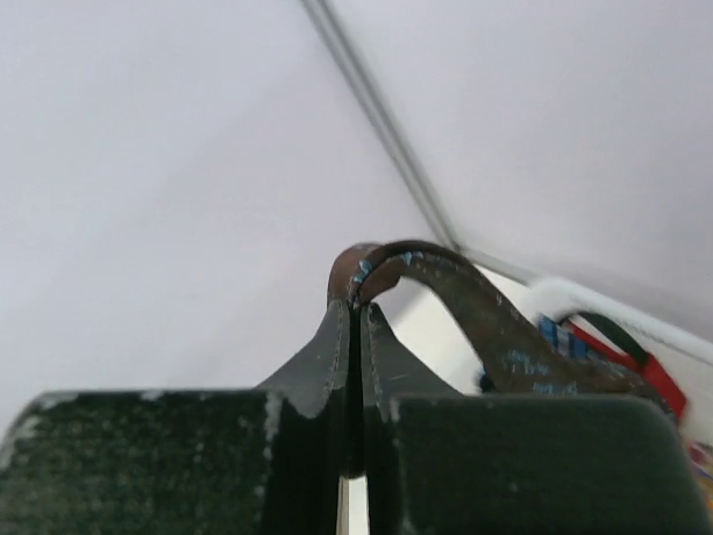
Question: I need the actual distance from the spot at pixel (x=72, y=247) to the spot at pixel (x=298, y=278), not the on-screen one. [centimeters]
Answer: 34.2 centimeters.

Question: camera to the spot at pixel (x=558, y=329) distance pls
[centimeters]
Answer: 58.9 centimeters.

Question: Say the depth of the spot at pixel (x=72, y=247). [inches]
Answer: 22.5 inches.

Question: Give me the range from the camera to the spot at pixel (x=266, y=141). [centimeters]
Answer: 67.7 centimeters.

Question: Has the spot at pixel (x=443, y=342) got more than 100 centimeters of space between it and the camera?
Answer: No.

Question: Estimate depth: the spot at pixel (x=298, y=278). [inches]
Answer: 31.1 inches.

